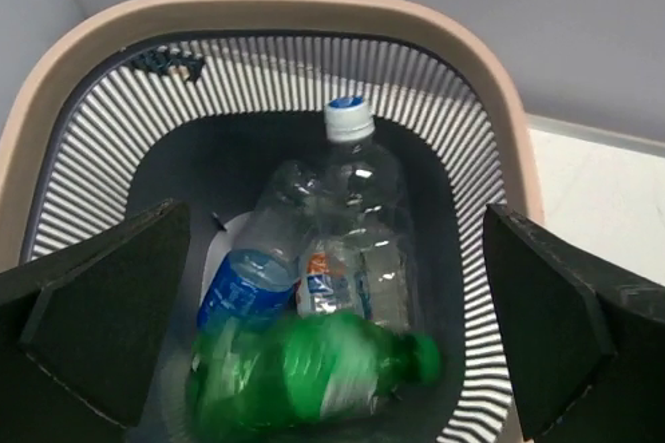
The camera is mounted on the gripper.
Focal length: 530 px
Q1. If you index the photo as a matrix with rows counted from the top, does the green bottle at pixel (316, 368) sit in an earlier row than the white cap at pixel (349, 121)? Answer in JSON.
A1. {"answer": "no"}

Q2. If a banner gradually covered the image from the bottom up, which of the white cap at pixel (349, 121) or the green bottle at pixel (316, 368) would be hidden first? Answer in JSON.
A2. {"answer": "the green bottle"}

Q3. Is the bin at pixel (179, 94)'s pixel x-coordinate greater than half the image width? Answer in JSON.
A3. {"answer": "no"}

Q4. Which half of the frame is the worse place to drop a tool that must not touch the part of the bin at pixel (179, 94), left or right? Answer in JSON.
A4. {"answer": "left"}

